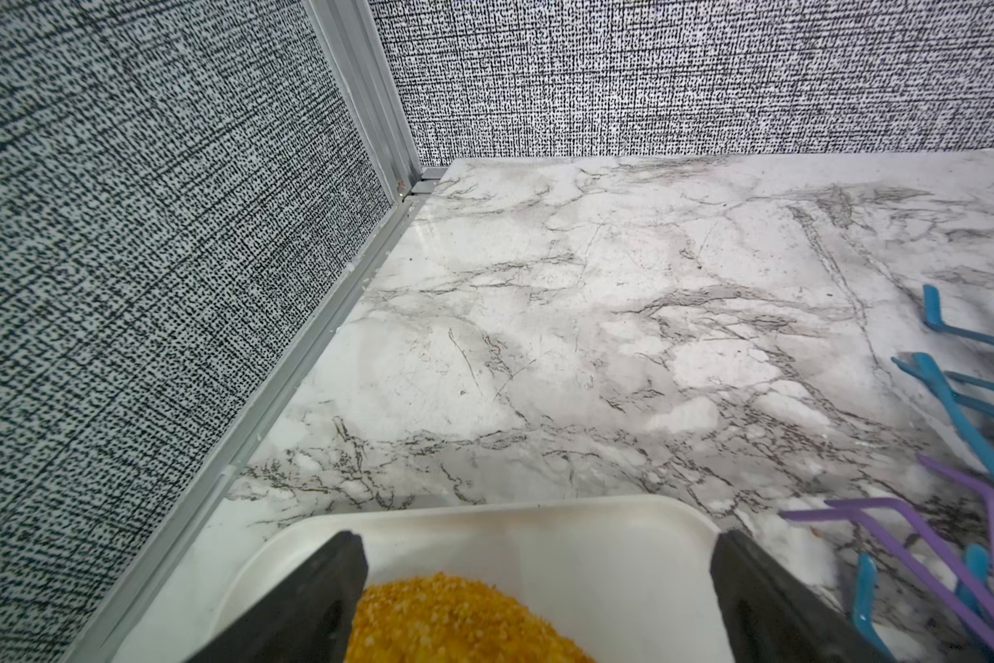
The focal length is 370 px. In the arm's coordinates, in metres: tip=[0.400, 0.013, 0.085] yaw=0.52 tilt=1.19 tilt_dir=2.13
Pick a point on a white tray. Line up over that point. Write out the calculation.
White tray: at (605, 562)
Going straight down, the gripper lands at: (548, 599)
Gap right in the picture ≈ 0.024 m
Gap up in the picture ≈ 0.013 m
Picture right, in the arm's axes = (cos(yaw), sin(yaw)) = (cos(0.52), sin(0.52)) = (0.868, 0.497)
Picture up, in the arm's axes = (-sin(yaw), cos(yaw)) = (-0.497, 0.868)
Move = gap right × picture right + gap up × picture up = 0.024 × (0.868, 0.497) + 0.013 × (-0.497, 0.868) = (0.014, 0.023) m
New position = tip + move = (0.400, 0.013) + (0.014, 0.023) = (0.414, 0.036) m
Length of the move = √(0.014² + 0.023²) = 0.027 m
Lined up to begin with (within 0.02 m)? 0.027 ≥ 0.02, so no
